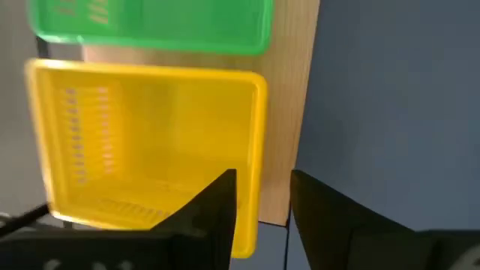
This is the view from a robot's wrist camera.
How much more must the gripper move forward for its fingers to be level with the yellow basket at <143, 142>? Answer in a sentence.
Depth-wise, along the approach, the yellow basket at <143, 142> lies in front of the fingers by 11.1 centimetres.

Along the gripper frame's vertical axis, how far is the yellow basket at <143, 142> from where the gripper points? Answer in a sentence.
The up/down offset of the yellow basket at <143, 142> from the tool axis, in the gripper's own frame, is 2.5 centimetres down.

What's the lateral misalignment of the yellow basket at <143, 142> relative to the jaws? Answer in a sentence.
Compared with the fingertips, the yellow basket at <143, 142> sits off to the side by 10.1 centimetres left.

